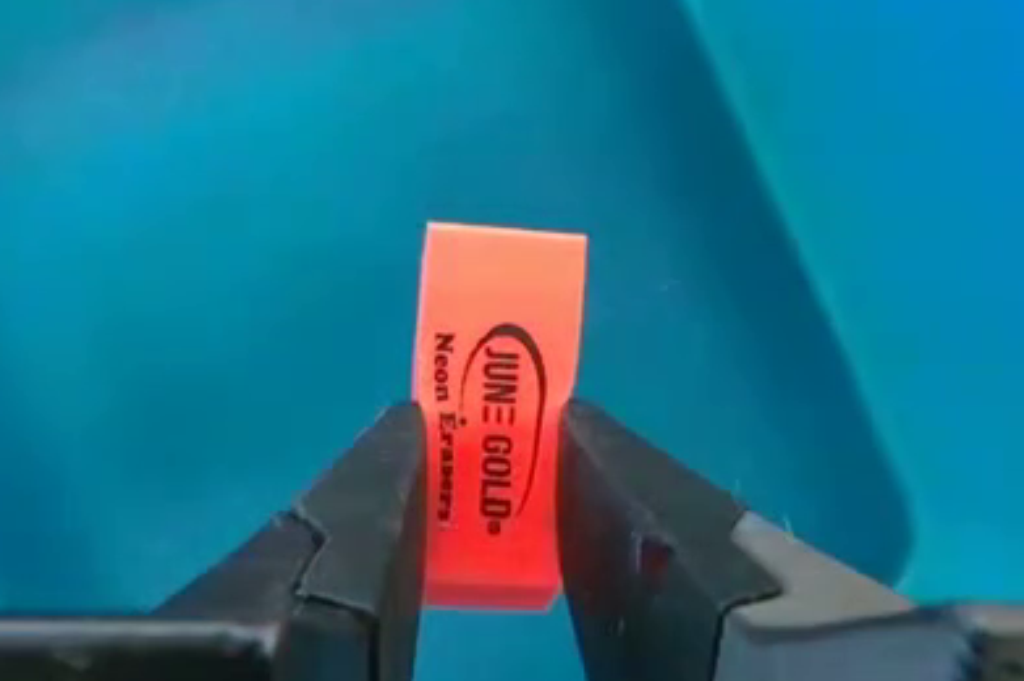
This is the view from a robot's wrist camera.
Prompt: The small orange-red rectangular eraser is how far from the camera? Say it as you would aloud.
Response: Ten centimetres.

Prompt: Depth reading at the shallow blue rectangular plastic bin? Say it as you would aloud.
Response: Fifteen centimetres.

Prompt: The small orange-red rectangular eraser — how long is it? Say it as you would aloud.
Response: Five centimetres.

